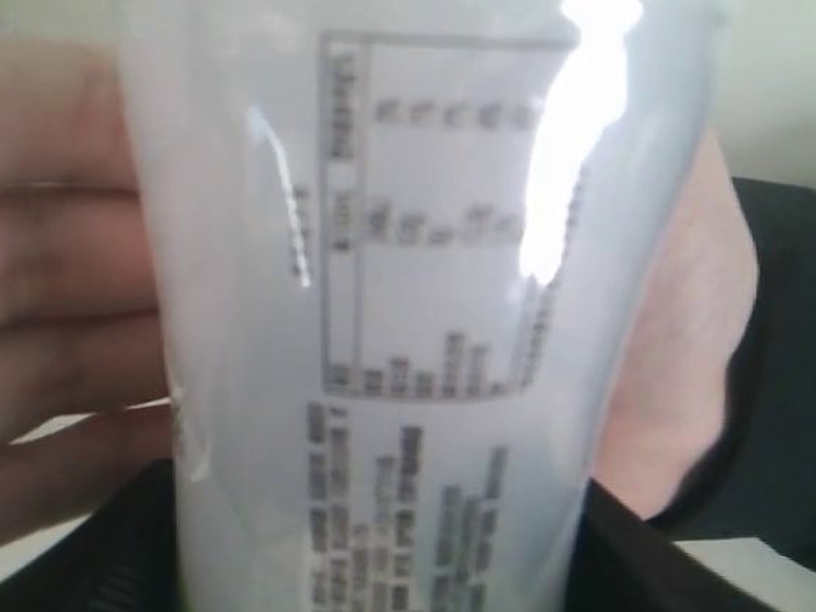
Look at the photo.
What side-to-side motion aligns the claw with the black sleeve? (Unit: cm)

Right: 8.4 cm

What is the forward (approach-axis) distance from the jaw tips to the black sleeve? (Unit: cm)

2.6 cm

